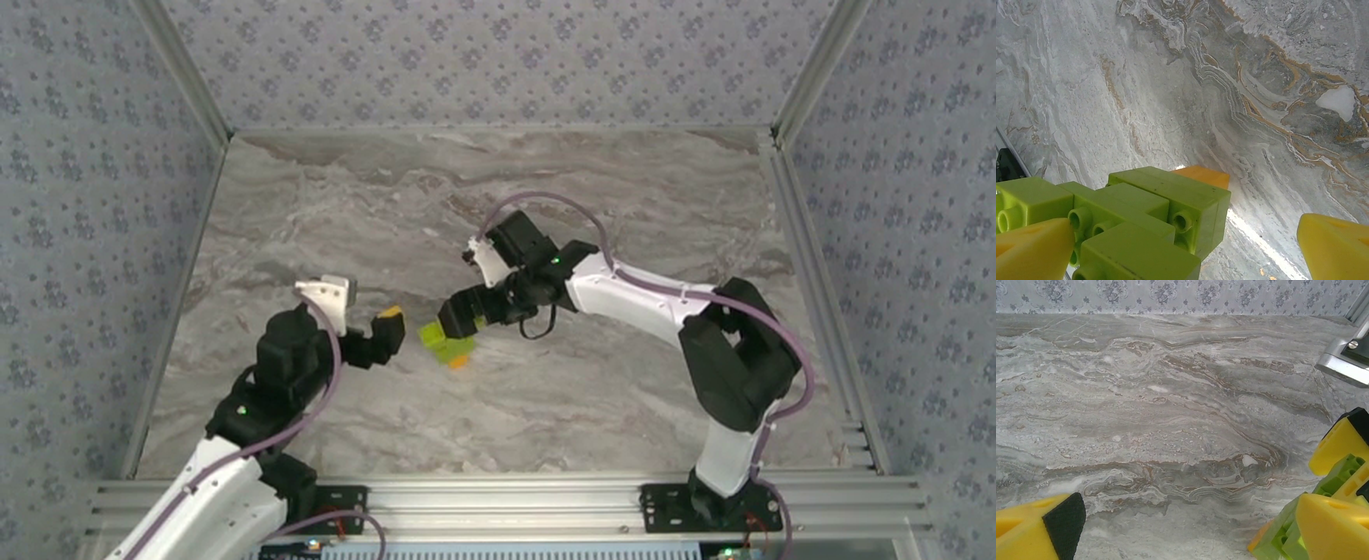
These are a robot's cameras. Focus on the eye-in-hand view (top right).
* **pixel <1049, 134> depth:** 31.4 centimeters.
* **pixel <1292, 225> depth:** 15.2 centimeters.
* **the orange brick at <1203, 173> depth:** 17.2 centimeters.
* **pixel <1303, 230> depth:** 9.1 centimeters.
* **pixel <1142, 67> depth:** 22.0 centimeters.
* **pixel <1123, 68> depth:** 23.4 centimeters.
